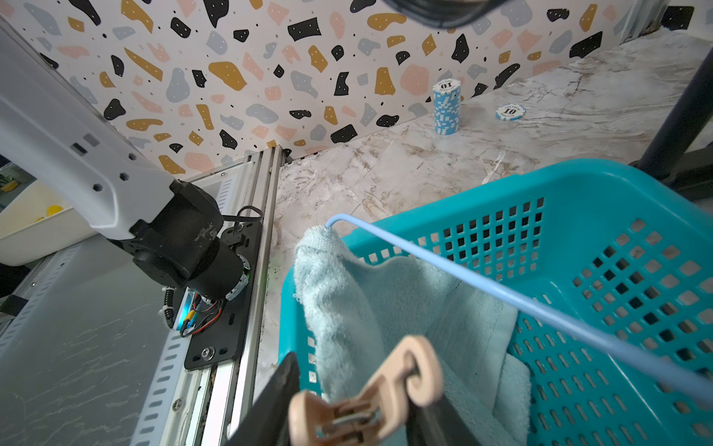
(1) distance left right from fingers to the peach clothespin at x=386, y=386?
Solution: right: 0.9 centimeters
